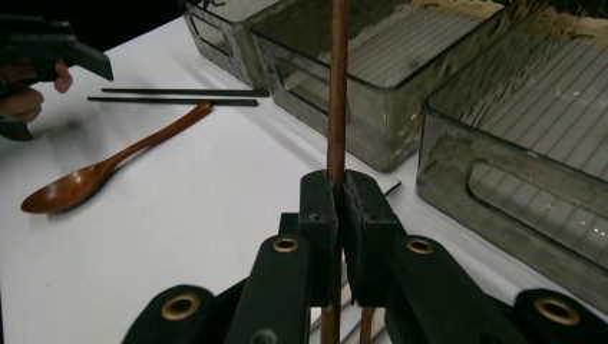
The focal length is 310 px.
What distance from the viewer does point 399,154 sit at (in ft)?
0.729

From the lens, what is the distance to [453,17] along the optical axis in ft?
1.170

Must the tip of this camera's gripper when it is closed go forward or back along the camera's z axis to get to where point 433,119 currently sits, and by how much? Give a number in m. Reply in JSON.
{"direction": "forward", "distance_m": 0.046}

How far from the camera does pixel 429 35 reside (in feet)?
1.121

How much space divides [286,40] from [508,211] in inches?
8.99

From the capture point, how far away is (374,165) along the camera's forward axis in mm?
230

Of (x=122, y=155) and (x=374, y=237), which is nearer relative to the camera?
(x=374, y=237)

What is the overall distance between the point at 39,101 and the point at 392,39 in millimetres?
380

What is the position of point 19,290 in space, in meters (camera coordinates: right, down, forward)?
(-0.209, 0.086, 0.227)

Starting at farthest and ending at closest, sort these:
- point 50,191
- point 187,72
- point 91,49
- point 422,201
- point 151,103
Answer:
point 187,72 > point 151,103 > point 91,49 > point 50,191 > point 422,201

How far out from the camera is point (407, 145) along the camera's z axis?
0.732ft

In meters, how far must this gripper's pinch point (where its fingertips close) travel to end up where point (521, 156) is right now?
0.089

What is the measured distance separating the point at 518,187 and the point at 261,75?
0.801ft

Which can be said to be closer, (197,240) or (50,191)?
(197,240)

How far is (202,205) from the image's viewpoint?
0.246m

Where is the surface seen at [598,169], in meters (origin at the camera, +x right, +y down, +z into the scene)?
(0.191, -0.002, 0.200)

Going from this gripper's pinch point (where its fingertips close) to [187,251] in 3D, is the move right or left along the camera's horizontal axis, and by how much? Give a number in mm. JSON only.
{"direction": "left", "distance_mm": 92}

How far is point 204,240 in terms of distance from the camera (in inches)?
8.82

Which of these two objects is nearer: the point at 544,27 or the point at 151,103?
the point at 544,27

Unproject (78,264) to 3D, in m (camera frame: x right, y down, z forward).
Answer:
(-0.169, 0.069, 0.232)

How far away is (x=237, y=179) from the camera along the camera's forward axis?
256mm

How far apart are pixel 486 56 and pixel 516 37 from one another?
0.127ft

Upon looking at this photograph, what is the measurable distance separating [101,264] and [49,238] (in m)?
0.067

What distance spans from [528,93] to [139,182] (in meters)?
0.341

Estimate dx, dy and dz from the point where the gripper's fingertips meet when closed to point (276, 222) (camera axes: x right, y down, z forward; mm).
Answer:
(-28, 27, 109)

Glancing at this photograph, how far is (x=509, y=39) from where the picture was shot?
193 mm

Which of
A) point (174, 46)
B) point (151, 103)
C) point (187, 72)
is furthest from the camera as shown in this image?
point (174, 46)
